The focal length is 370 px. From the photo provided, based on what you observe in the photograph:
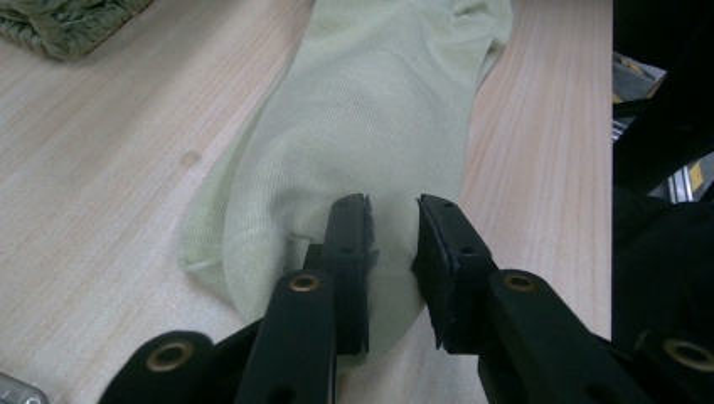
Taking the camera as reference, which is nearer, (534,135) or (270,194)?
(270,194)

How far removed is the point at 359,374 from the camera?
94 mm

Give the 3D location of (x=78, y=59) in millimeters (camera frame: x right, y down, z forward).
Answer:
(-94, -48, 122)

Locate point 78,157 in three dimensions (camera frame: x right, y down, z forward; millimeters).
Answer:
(-83, -13, 108)

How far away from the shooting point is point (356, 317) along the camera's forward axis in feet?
0.23

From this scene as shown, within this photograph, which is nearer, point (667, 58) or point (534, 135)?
point (534, 135)

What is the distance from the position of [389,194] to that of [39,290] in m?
0.09

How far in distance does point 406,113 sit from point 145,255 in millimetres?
90

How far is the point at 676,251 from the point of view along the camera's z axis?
191 mm

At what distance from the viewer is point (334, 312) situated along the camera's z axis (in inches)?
2.44

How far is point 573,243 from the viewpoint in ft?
0.45

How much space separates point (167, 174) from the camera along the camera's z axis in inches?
4.41

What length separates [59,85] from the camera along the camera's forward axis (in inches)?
4.60

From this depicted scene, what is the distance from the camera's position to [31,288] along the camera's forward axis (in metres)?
0.09

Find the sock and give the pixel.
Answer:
(379, 127)

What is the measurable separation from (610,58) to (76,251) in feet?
0.83

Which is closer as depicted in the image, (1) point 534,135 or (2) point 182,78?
(2) point 182,78

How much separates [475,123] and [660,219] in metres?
0.14
